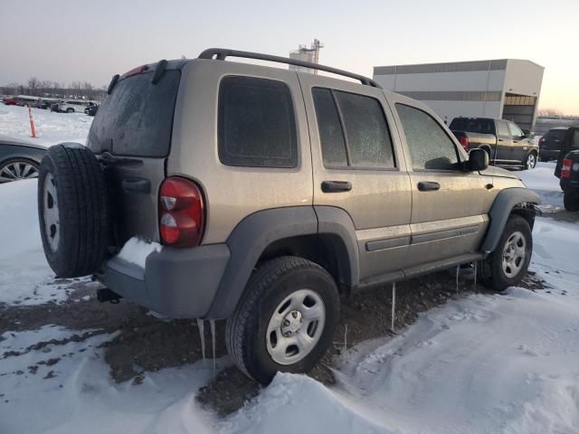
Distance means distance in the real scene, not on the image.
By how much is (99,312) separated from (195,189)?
6.65ft

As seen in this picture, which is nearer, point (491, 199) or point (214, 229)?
point (214, 229)

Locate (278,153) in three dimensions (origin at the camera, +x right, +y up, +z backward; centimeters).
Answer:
(-7, 38, -261)

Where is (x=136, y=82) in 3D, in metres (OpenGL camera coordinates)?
(-0.98, 0.86, -2.78)

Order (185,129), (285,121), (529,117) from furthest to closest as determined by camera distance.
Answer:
(529,117), (285,121), (185,129)

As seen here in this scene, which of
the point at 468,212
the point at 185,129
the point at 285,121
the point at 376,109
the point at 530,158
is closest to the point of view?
the point at 185,129

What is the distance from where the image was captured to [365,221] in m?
3.05

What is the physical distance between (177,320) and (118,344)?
0.53 m

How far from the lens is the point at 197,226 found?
2260 mm

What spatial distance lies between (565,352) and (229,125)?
8.96ft

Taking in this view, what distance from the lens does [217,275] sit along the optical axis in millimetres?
2357

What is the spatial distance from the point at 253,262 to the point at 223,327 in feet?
4.30

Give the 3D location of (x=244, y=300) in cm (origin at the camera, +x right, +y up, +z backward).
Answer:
(-26, -48, -253)

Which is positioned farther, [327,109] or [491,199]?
[491,199]

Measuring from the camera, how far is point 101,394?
2.55m

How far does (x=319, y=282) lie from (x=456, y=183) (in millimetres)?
1753

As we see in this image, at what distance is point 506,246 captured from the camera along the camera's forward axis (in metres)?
4.46

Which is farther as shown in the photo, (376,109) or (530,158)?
(530,158)

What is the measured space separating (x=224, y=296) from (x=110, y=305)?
1.84m

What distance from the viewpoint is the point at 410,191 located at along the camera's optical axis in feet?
10.9

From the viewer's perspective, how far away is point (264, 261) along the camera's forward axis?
2.72 metres

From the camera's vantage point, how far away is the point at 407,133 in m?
3.52

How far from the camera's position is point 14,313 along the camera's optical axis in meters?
3.52
